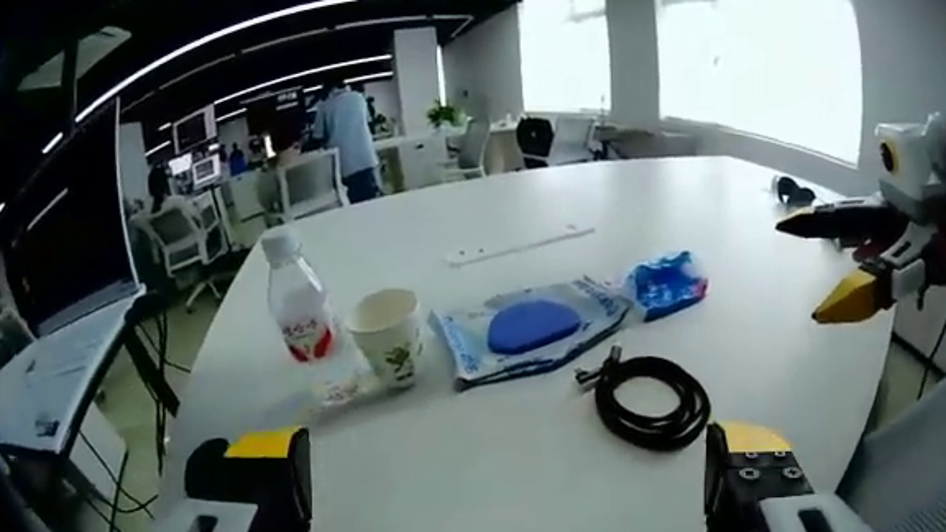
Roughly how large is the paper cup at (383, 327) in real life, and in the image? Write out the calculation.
Real size ≈ 9.2 cm
Endpoints: (382, 291), (386, 385)
Size in the image = √((386 - 382)² + (385 - 291)²) = 94 px
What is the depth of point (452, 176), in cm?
282.3
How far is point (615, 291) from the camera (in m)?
0.422
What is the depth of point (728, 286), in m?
0.441
